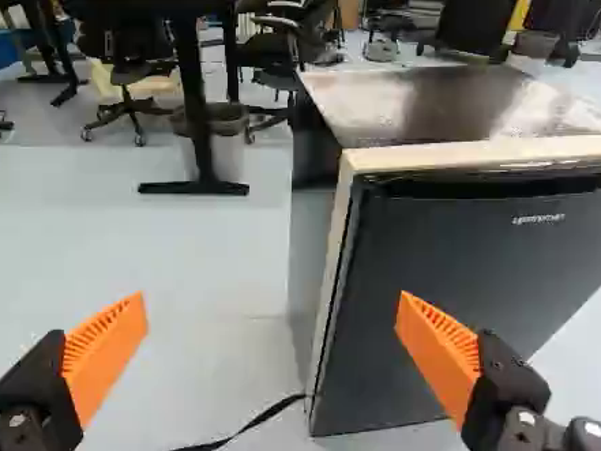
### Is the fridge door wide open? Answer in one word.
No

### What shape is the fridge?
Boxy, with flat sides

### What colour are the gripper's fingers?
The gripper's fingers are orange.

### How much distance separates the camera from the black strap located at 218,443?
79.1 cm.

